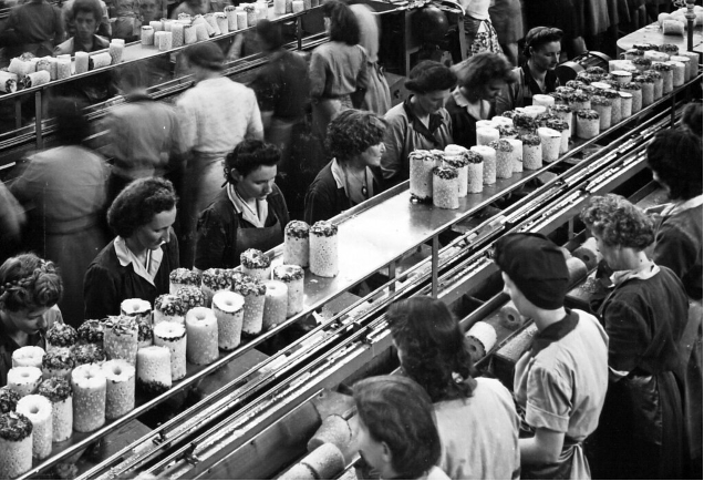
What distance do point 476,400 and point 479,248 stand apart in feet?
4.77

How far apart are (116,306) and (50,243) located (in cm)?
113

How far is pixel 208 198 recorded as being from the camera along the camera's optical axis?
4953mm

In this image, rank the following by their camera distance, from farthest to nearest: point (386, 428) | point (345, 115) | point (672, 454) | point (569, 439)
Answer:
1. point (345, 115)
2. point (672, 454)
3. point (569, 439)
4. point (386, 428)

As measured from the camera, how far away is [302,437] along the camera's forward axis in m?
2.69

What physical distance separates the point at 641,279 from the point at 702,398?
24.6 inches

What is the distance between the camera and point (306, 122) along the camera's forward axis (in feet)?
19.0

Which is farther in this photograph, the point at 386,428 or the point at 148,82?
the point at 148,82

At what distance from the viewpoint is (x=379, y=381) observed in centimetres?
219

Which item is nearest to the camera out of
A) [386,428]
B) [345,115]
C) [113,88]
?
[386,428]

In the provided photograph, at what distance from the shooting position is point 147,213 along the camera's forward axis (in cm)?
324

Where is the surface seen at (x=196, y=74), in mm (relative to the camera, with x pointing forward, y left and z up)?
(5262, 878, 934)

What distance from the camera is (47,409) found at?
92.6 inches

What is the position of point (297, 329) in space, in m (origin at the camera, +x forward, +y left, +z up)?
(3.05, 0.18, -0.29)

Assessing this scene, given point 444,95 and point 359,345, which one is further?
point 444,95

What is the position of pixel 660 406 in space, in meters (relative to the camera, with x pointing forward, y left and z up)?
(3.13, -1.04, -0.56)

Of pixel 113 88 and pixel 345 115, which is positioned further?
pixel 113 88

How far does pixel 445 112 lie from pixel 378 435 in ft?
9.54

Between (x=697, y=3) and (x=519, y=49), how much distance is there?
149cm

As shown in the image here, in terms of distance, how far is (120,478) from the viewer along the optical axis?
2445 mm

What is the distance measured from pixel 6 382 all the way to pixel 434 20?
4.80 meters

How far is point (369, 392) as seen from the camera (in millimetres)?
2170

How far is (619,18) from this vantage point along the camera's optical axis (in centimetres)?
844
